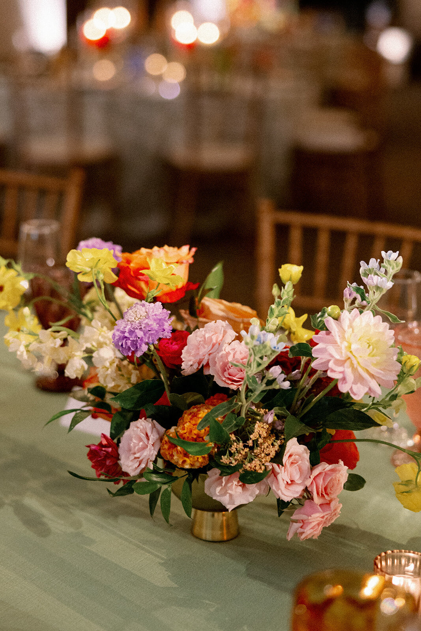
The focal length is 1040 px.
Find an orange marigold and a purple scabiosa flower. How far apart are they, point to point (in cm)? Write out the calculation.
Orange marigold: at (187, 435), depth ≈ 92.1 cm
Purple scabiosa flower: at (141, 328), depth ≈ 92.4 cm
Offset across the image ≈ 10.3 cm
Depth offset = 92.4 − 92.1 = 0.3 cm
Distance = √(offset across the image² + depth offset²) = √(10.3² + 0.3²) = 10.3 cm
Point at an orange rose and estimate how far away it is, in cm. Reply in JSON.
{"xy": [143, 281], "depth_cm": 98.9}
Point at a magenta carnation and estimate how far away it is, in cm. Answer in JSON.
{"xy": [106, 459], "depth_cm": 99.3}
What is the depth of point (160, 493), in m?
0.988
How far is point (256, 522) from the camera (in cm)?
108.0
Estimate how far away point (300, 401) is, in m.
0.949
